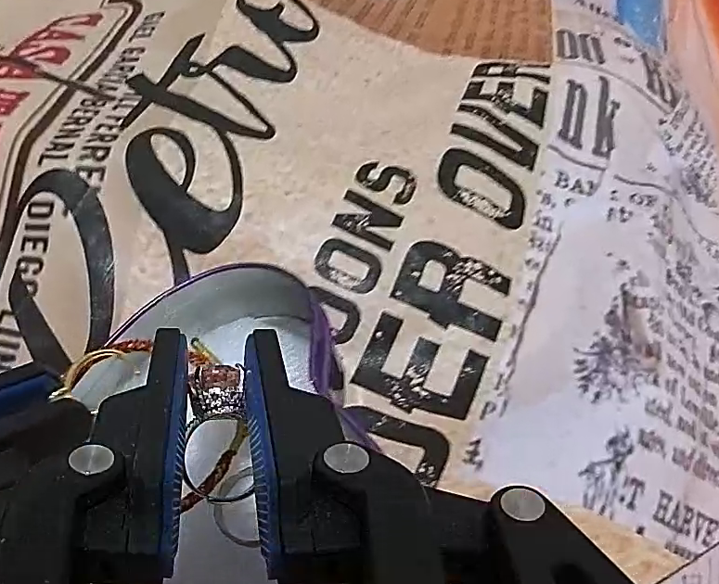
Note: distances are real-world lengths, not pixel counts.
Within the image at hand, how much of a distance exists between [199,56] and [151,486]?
0.25 metres

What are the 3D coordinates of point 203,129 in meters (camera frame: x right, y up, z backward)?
(-0.063, 0.066, -0.221)

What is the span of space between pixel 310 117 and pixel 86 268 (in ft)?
0.38

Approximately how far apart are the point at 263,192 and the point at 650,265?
0.16 metres

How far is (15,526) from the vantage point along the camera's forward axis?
0.200ft

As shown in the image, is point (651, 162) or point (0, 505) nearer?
point (0, 505)

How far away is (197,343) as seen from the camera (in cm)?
16.4

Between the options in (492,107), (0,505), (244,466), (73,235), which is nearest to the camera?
(0,505)

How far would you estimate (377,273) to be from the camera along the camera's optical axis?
0.660 ft

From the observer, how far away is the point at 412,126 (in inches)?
9.26

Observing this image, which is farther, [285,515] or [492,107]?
[492,107]

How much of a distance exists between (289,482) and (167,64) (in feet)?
0.81

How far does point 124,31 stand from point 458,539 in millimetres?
312

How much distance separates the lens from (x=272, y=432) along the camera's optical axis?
92 mm

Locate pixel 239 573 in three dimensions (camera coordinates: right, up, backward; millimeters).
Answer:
(-24, -66, -121)

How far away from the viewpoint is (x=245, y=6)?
0.29 metres

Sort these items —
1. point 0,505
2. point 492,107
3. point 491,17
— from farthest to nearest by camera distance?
point 491,17
point 492,107
point 0,505

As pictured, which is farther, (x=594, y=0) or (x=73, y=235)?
(x=594, y=0)

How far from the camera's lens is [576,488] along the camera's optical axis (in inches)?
6.16

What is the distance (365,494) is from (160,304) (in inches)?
4.34

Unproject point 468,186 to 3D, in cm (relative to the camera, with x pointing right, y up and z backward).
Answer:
(4.4, 4.0, -22.3)

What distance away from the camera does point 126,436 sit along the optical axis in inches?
3.39

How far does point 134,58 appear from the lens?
0.26 m
